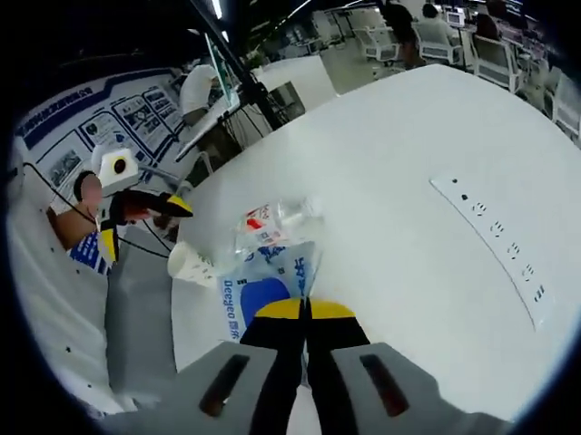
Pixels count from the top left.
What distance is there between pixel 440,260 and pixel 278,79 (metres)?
1.938 meters
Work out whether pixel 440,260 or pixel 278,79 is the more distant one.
pixel 278,79
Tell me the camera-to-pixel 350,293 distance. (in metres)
0.213 meters
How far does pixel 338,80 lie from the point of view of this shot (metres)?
2.676 meters
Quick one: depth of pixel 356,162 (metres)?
0.338 meters
